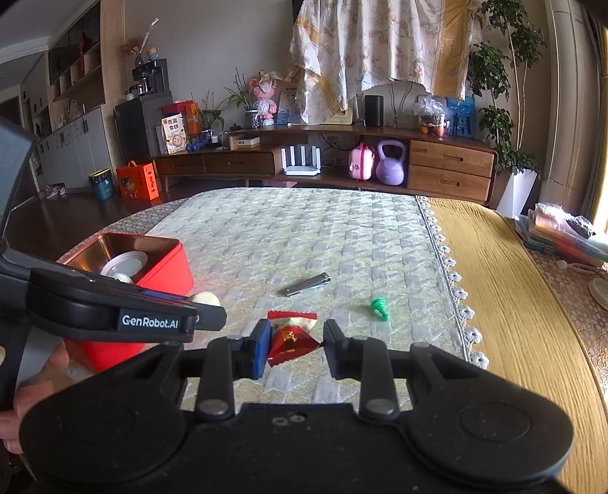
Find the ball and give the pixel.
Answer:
(207, 298)

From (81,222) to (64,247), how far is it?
0.418 m

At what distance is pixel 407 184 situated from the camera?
4.936 ft

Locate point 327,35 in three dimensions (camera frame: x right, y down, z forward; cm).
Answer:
(18.3, -140.8, 137.0)

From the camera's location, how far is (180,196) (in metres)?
2.087

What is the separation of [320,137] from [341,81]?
438 mm

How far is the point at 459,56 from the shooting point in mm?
1138

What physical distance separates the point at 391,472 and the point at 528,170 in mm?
1807

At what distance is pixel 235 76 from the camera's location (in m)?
1.808

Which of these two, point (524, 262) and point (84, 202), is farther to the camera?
point (84, 202)

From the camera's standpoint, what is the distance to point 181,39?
5.684ft

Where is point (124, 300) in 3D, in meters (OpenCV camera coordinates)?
(-0.069, 0.016, 0.096)

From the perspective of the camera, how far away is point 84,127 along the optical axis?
222.2cm

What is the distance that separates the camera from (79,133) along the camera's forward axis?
230.5cm

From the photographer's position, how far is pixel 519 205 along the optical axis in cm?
129.4

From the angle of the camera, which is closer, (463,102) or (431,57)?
(431,57)

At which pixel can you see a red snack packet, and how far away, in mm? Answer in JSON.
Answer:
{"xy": [290, 336], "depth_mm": 124}

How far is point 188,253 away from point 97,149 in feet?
9.782

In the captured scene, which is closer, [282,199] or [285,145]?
[282,199]
